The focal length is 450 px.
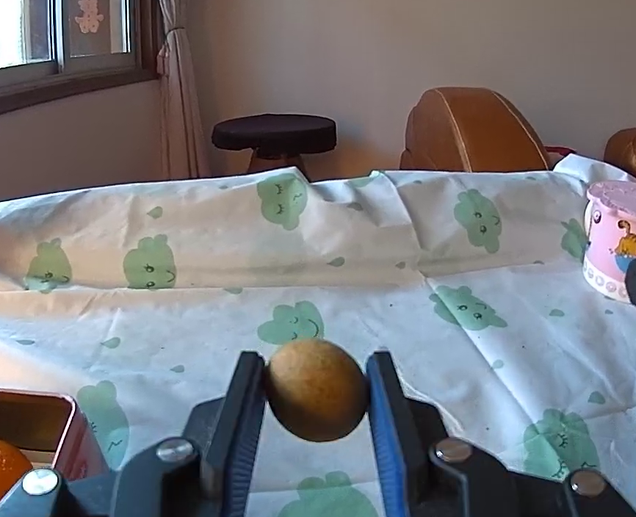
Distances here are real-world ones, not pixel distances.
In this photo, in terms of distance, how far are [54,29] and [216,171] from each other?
3.934ft

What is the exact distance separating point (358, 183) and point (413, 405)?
33.6 cm

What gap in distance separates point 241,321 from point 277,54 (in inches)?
90.93

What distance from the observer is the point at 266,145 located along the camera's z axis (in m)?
1.963

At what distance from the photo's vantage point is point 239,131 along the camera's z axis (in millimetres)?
1965

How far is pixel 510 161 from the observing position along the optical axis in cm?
116.5

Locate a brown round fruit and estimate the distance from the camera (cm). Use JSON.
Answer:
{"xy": [316, 391], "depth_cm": 10.5}

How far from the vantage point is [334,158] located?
249.3 centimetres

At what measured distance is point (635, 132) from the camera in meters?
1.955

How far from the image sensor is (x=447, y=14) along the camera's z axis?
207.3 centimetres

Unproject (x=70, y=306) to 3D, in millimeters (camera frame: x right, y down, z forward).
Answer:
(-187, 37, 302)

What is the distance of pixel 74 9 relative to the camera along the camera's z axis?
5.026 feet

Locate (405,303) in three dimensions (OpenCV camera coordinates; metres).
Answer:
(0.064, 0.033, 0.325)

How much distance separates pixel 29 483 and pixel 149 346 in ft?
0.722

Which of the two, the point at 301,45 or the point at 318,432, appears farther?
the point at 301,45

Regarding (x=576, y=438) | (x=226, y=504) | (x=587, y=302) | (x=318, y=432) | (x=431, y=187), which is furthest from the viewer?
(x=431, y=187)

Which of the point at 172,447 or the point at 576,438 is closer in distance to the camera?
the point at 172,447

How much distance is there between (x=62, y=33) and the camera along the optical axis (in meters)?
1.416
